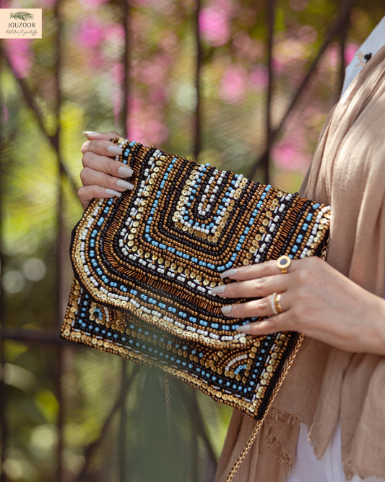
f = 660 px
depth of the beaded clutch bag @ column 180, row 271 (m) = 0.618
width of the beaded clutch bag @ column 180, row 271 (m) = 0.264
